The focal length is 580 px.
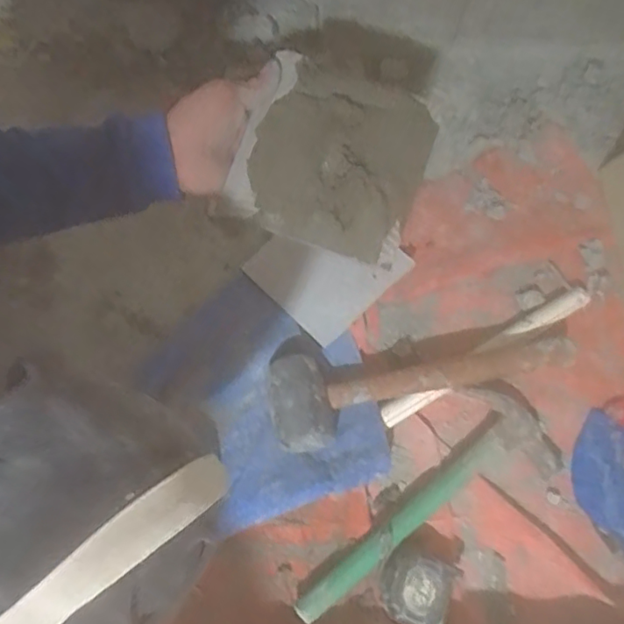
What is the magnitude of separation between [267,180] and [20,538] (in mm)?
312

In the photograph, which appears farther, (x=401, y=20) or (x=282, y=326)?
(x=401, y=20)

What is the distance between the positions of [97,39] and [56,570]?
0.817 m

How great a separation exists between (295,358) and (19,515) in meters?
0.430

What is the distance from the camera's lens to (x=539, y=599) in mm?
583

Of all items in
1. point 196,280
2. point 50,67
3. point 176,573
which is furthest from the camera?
point 50,67

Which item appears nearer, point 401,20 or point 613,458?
point 613,458

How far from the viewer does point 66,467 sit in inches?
8.43

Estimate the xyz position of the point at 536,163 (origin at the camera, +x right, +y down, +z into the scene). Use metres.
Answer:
(0.295, -0.195, 0.756)

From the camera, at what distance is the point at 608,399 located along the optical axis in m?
0.663

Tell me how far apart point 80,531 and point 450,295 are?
1.832 feet

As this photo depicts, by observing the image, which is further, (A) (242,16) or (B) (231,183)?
(A) (242,16)

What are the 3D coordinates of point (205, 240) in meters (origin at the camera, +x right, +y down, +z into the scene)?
(-0.136, -0.091, 0.733)

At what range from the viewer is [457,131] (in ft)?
2.541

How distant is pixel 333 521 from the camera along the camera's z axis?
609 millimetres

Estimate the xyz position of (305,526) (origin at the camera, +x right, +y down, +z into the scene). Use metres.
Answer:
(-0.007, 0.227, 0.609)

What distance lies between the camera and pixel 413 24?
761 millimetres

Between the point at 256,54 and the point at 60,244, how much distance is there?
0.370 meters

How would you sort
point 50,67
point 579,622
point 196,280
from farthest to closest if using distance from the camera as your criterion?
point 50,67, point 196,280, point 579,622

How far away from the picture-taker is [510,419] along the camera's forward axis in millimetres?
626

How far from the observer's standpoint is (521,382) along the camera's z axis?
0.655 m

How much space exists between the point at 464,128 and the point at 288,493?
1.719ft

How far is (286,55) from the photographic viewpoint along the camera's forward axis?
18.45 inches
